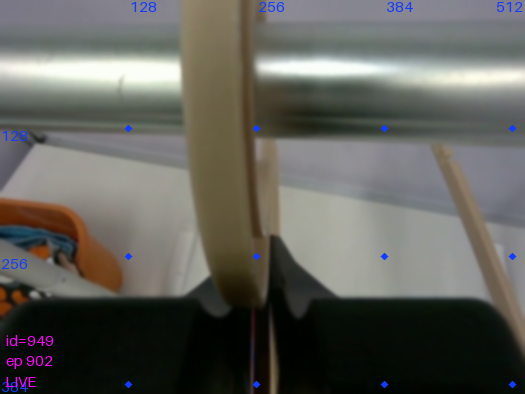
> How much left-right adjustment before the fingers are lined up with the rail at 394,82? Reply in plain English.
Looks like 2.5 cm to the right.
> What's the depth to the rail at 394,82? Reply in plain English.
Approximately 5.7 cm.
